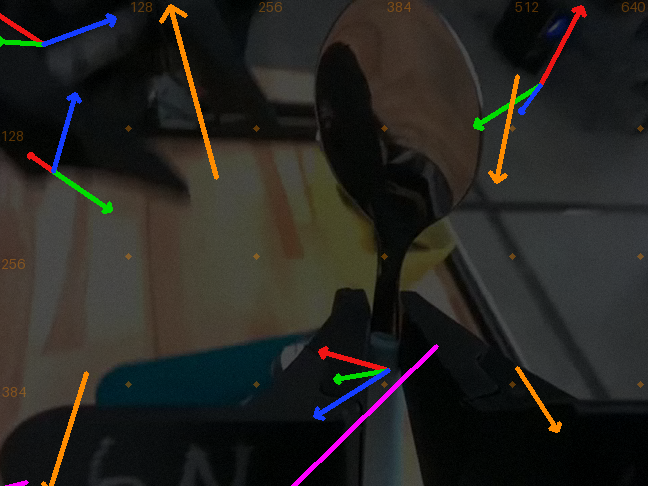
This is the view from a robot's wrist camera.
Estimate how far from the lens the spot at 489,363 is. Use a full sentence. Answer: Along the camera's viewing axis, the spot at 489,363 is 7 centimeters out.
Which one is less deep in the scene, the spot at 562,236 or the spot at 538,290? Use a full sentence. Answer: Between the spot at 562,236 and the spot at 538,290, the one more in the foreground is the spot at 538,290.
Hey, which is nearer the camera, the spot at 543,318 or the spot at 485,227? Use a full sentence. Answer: Depth-wise, of the spot at 543,318 and the spot at 485,227, the nearer is the spot at 543,318.
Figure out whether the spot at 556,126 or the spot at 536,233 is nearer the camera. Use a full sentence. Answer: Weighing the spot at 536,233 against the spot at 556,126 for camera distance, the nearer is the spot at 536,233.
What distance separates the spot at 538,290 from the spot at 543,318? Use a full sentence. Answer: The spot at 538,290 and the spot at 543,318 are 14 centimeters apart.
